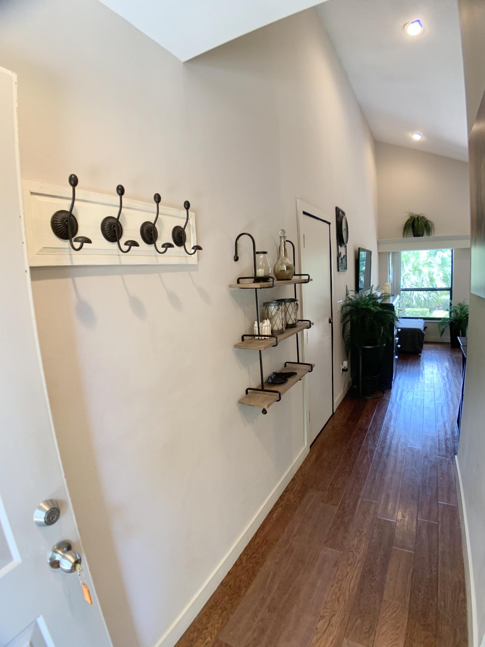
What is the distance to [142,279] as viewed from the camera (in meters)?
1.23

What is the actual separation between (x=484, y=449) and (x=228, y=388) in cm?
117

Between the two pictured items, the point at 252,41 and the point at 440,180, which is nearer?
the point at 252,41

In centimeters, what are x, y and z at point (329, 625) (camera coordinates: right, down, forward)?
(37, 128, 148)

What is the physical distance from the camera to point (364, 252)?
4.85m

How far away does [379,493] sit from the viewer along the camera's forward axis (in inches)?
91.1

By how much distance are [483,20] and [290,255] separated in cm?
143

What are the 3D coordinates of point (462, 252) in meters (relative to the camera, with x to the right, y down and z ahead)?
(4.04, -1.30, 6.40)

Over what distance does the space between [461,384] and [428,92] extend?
3428 mm

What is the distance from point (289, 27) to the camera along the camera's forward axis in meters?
2.45

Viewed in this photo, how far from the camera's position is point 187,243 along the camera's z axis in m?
1.41

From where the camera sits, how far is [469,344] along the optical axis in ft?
7.53

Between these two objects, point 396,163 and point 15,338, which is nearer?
point 15,338

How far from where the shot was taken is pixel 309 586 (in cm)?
166

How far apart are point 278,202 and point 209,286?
962mm

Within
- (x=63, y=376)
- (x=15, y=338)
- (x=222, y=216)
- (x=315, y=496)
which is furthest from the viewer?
(x=315, y=496)

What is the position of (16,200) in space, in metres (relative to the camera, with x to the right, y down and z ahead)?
(-0.47, -0.26, 0.72)

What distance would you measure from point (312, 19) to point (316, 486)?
3746mm

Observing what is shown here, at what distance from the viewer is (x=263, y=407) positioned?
1749 millimetres

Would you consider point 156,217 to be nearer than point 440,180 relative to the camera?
Yes

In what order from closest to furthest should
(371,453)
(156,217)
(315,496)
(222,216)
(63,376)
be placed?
(63,376) < (156,217) < (222,216) < (315,496) < (371,453)

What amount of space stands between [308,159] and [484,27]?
1.38 m

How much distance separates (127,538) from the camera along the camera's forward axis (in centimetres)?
119
